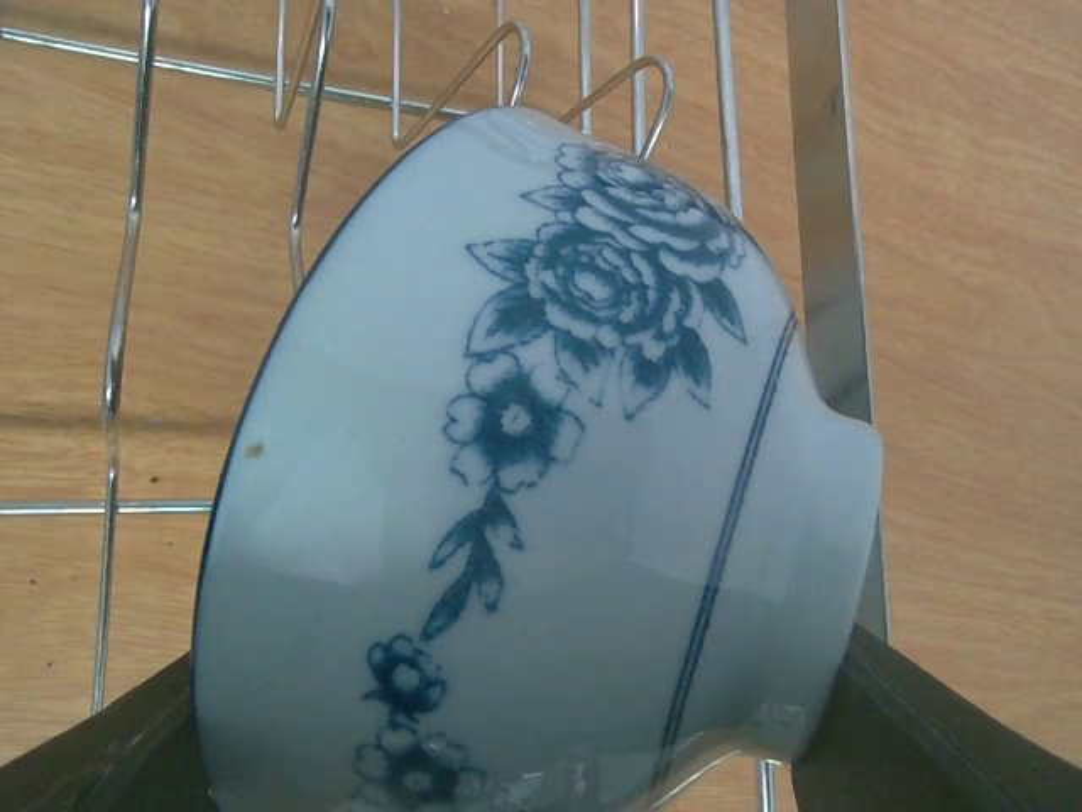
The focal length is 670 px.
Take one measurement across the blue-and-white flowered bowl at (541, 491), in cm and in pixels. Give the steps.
Physical size ~ 7.5 cm
Opposite edges: (227, 460), (881, 460)
Size in the image = 881 - 227 = 654 px
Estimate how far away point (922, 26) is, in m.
0.30
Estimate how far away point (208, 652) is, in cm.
6.7
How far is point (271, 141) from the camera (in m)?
0.19
